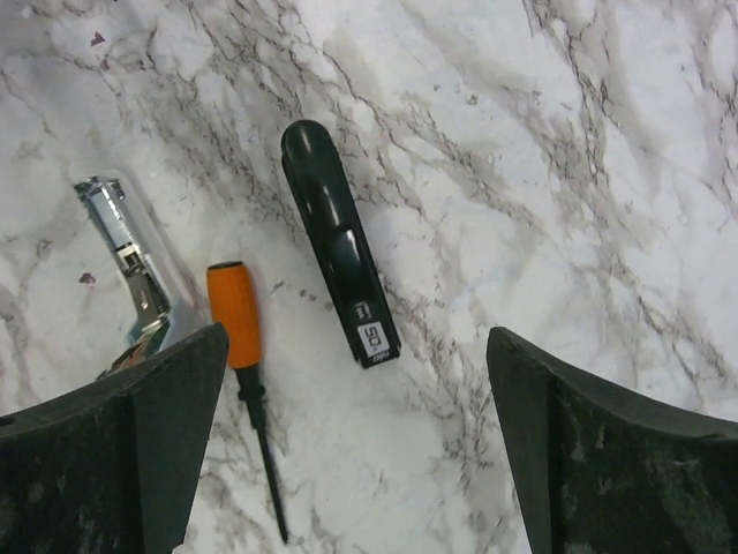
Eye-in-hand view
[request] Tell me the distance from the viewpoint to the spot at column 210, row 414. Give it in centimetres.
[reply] The depth is 13 centimetres.
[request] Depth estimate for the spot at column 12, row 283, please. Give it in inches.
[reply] It's about 11 inches away.
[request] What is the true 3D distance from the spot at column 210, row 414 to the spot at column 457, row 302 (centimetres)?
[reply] They're about 20 centimetres apart.
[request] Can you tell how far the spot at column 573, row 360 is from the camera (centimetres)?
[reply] Approximately 31 centimetres.
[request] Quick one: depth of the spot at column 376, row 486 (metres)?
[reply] 0.30 metres, roughly.
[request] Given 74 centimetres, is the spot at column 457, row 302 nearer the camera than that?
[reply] Yes
